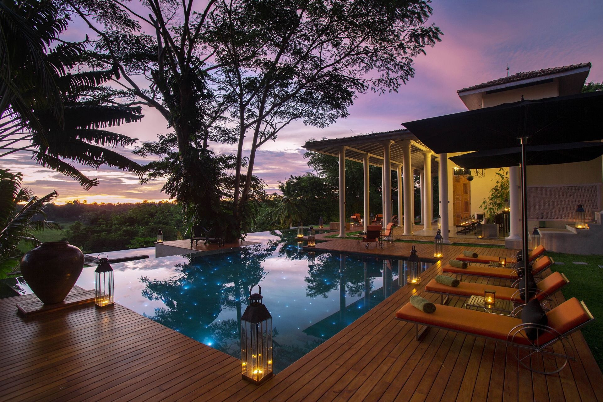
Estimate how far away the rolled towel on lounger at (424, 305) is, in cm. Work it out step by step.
Edge pixels: (410, 297), (434, 311)
Real size ≈ 36.7 cm
Size in pixels = sqrt((434 - 410)^2 + (311 - 297)^2) = 28 px
Focal length ≈ 290 px
Distance from the camera = focal length * real size / size in pixels = 290 * 36.7 / 28 = 380.1 cm
